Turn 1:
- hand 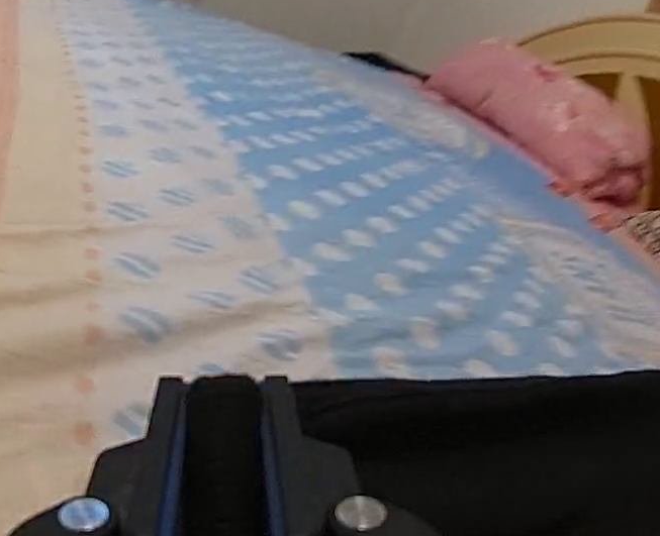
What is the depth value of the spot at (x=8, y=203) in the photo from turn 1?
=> 1.2 ft.
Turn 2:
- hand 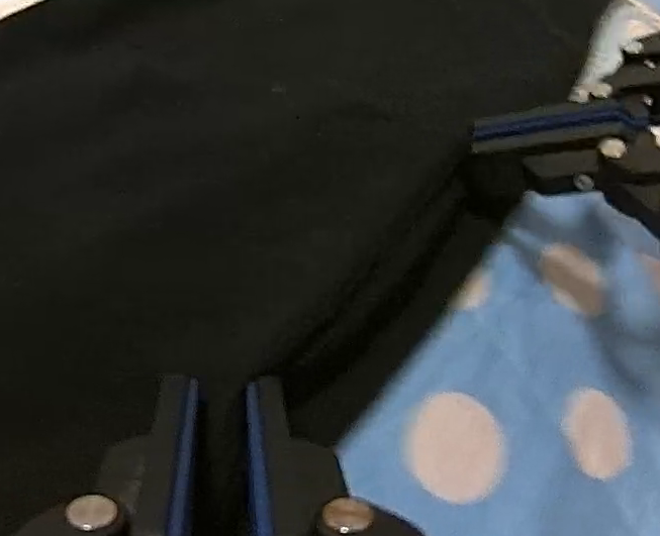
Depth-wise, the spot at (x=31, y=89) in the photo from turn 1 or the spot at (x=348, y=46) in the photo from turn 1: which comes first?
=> The spot at (x=31, y=89) in the photo from turn 1.
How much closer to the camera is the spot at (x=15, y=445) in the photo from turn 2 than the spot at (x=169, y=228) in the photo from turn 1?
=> 1.1 ft.
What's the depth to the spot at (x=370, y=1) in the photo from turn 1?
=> 7.6 ft.
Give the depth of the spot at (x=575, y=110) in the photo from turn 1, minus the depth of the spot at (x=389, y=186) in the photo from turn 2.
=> 3.8 ft.
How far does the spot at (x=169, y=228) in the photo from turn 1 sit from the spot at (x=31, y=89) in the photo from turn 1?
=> 0.8 ft.
